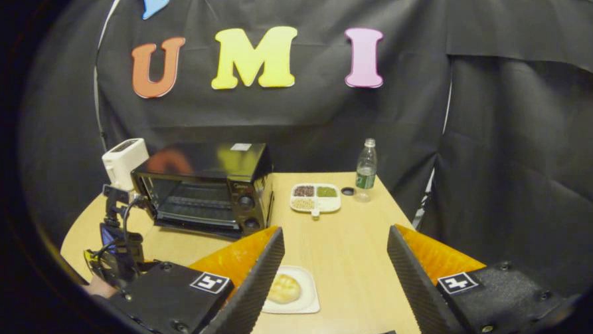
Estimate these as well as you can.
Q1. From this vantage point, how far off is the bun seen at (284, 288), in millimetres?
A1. 348 millimetres

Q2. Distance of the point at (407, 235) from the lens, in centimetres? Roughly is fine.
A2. 12 centimetres

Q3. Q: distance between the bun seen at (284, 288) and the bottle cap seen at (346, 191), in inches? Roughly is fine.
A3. 17 inches

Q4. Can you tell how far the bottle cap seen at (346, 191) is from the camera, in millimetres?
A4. 678 millimetres

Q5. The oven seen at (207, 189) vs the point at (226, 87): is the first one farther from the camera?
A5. No

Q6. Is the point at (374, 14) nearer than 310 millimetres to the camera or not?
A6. No

